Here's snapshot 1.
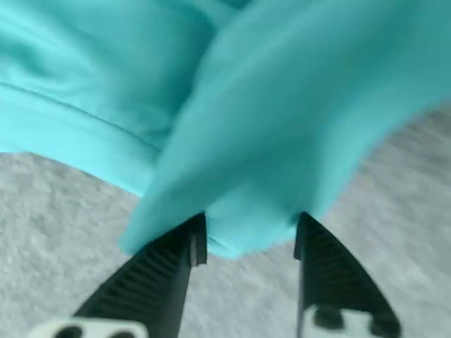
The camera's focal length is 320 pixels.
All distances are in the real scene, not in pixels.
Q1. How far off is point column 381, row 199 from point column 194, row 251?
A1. 3.4in

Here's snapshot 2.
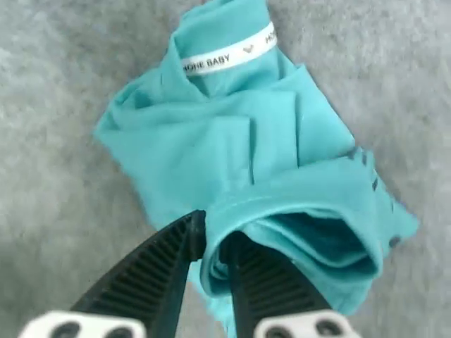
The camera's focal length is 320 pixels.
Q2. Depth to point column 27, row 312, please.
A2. 8.2in

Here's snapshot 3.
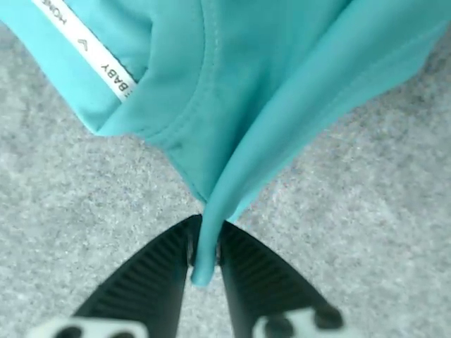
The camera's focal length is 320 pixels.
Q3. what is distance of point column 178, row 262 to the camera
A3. 4.2in

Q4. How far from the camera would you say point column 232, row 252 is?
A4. 4.4in

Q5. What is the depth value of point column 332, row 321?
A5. 3.0in

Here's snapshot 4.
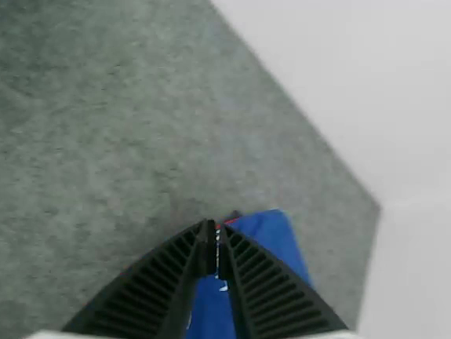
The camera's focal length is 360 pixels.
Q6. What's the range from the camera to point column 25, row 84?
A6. 12.9in

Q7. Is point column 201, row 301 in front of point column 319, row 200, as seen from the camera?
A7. yep

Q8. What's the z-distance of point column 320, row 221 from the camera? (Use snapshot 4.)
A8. 21.6in

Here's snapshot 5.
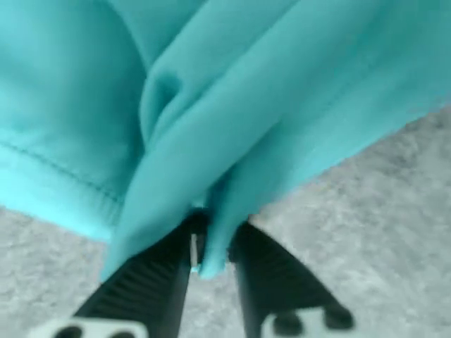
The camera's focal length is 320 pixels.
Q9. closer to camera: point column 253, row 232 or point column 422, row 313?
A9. point column 253, row 232

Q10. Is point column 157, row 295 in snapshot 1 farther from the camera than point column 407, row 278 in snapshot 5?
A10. nope

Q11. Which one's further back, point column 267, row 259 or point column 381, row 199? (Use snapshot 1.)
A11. point column 267, row 259

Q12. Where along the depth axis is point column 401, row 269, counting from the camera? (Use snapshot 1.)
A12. 6.2in

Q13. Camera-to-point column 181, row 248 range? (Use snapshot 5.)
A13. 4.3in

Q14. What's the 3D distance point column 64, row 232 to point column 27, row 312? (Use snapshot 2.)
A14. 2.3in

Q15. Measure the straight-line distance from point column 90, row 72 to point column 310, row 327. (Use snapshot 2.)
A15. 7.3in

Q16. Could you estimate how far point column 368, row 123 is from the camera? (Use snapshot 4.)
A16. 22.4in

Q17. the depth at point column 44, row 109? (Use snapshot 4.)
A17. 13.1in

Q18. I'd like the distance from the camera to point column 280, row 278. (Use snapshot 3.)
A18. 3.8in

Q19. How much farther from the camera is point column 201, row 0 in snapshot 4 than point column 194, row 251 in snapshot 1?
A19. 14.9in

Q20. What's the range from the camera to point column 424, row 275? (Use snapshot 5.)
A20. 5.8in

